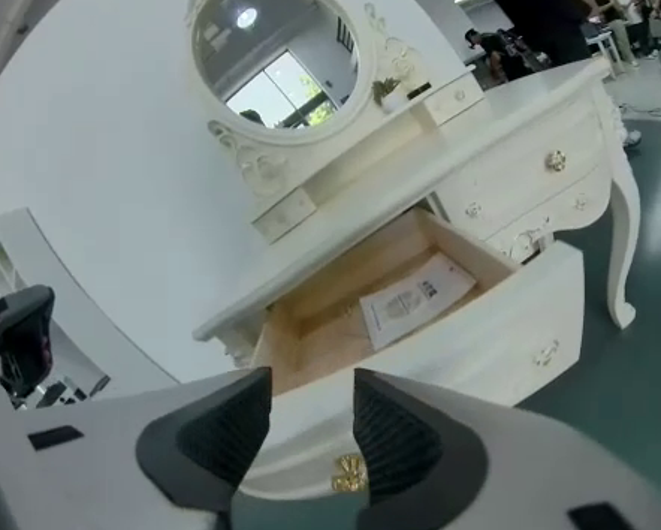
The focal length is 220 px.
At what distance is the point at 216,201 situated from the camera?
2.291ft

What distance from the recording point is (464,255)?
0.820 ft

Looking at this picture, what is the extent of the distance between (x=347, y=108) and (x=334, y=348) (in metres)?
0.613

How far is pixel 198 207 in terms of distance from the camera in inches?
27.68

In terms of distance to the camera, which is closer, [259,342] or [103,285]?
[259,342]

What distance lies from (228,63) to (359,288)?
5686 millimetres

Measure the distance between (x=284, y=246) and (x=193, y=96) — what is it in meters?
0.609

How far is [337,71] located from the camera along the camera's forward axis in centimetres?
413.1

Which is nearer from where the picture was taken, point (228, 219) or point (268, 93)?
point (228, 219)

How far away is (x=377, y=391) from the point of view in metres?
0.084

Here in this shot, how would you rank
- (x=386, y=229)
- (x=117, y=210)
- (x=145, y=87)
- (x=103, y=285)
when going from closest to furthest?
1. (x=386, y=229)
2. (x=145, y=87)
3. (x=117, y=210)
4. (x=103, y=285)

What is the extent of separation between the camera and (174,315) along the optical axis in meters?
0.900

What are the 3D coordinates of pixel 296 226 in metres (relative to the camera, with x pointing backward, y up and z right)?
(-0.572, 0.099, -0.087)

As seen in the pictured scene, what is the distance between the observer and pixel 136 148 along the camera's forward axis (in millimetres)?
591

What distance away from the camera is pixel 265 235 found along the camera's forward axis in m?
0.606

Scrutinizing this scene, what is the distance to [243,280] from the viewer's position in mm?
459

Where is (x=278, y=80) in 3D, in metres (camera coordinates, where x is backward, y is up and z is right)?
(-3.790, 3.861, -1.026)

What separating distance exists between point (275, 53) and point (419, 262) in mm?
5533

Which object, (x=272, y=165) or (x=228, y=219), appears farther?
(x=228, y=219)

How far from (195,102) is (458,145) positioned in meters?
0.764

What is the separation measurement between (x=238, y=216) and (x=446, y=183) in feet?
2.136

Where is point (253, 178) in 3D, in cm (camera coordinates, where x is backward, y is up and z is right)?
(-64.1, 26.5, -23.6)

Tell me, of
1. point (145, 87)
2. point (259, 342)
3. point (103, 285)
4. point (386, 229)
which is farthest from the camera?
point (103, 285)
